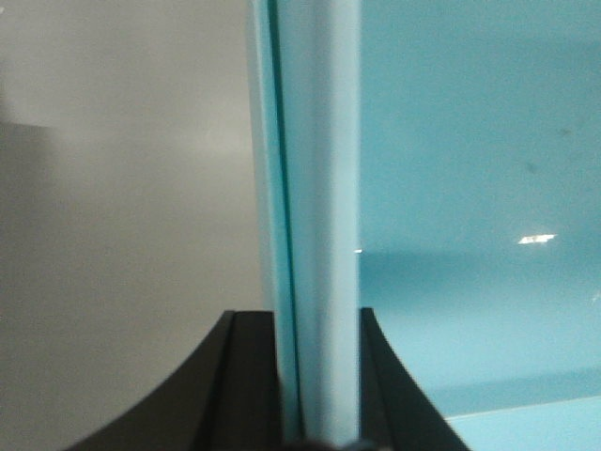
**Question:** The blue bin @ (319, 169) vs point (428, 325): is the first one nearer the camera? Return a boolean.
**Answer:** True

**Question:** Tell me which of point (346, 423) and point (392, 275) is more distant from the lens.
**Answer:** Point (392, 275).

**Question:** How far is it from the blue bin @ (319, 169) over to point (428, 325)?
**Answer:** About 15.2 centimeters.

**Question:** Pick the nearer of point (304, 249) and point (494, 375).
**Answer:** Point (304, 249).

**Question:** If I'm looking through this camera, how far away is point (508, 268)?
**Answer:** About 20.3 centimeters.

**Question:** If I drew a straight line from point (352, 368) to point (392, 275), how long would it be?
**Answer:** About 12.1 centimeters.

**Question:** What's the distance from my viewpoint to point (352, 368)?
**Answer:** About 8.1 centimeters.

